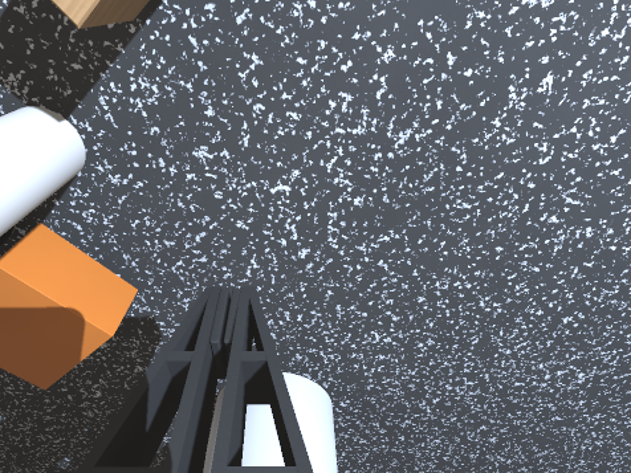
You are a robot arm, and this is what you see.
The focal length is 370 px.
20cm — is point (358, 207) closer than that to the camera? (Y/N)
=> Y.
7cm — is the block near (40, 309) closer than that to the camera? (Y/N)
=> N.
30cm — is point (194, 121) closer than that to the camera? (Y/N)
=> Y.
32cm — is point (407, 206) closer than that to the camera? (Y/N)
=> Y.
